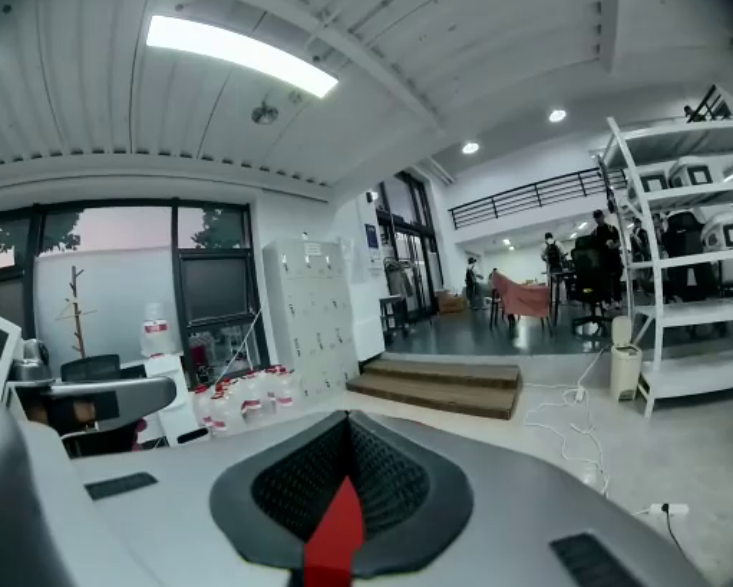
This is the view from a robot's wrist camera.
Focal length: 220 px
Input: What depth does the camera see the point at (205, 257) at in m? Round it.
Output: It's roughly 2.0 m from the lens.
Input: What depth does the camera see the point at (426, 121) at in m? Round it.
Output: It's roughly 1.8 m from the lens.
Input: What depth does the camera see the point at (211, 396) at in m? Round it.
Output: It's roughly 1.4 m from the lens.
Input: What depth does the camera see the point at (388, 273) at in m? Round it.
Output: It's roughly 4.0 m from the lens.
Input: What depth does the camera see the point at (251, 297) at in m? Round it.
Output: It's roughly 2.4 m from the lens.
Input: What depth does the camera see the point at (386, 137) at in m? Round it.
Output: It's roughly 2.2 m from the lens.
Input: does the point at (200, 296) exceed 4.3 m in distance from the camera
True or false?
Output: false
